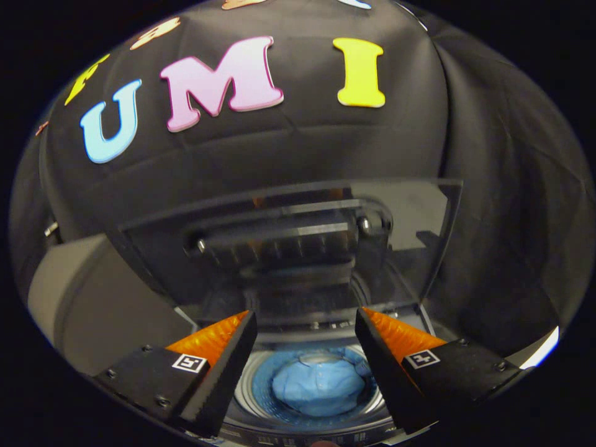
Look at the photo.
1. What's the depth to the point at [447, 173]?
Maybe 21.2 in.
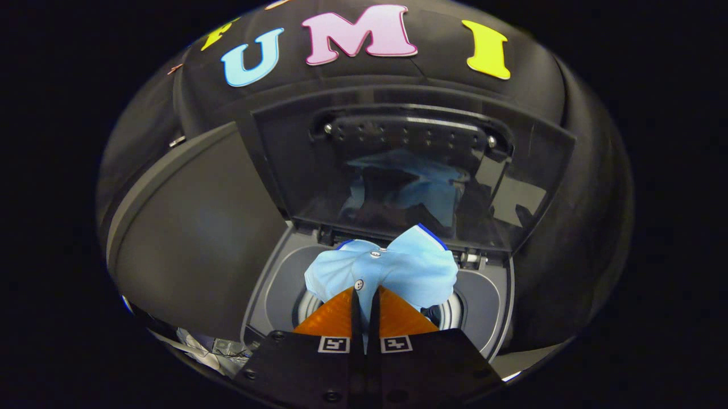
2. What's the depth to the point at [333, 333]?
Maybe 3.0 in.
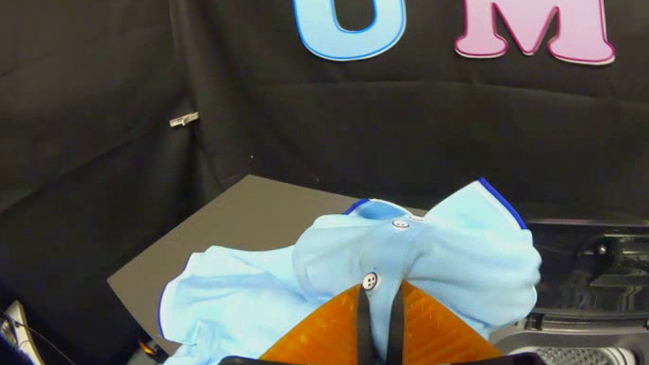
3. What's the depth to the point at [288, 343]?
Maybe 3.9 in.
